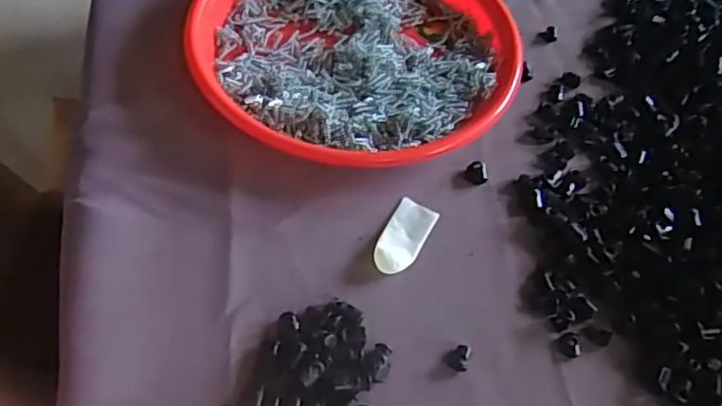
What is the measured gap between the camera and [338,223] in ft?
1.295

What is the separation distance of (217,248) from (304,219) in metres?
0.056

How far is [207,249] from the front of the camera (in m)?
0.378

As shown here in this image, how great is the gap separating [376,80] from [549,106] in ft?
0.424

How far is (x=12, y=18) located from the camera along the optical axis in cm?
185.7

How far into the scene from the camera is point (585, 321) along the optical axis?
36.4cm

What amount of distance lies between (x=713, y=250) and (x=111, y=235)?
358 millimetres

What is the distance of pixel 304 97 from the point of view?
16.92 inches

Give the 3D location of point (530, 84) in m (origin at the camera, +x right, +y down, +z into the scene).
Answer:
(0.128, -0.089, 0.470)

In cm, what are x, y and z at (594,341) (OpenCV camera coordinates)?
(13.5, 8.0, 36.0)

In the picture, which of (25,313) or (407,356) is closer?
(407,356)

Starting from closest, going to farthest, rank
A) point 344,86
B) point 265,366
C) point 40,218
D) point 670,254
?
1. point 265,366
2. point 670,254
3. point 344,86
4. point 40,218

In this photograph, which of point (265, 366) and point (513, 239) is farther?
point (513, 239)

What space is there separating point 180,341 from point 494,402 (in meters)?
0.177

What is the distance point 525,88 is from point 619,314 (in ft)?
0.608

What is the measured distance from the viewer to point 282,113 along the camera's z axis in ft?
1.385

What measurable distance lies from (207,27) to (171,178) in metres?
0.126

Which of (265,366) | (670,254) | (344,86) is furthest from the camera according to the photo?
(344,86)

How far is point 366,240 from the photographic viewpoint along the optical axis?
0.390 meters

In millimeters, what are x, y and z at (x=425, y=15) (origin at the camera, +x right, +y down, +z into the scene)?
(52, -150, 499)

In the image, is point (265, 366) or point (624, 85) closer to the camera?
point (265, 366)

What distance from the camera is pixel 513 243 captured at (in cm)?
39.7

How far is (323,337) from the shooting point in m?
0.338
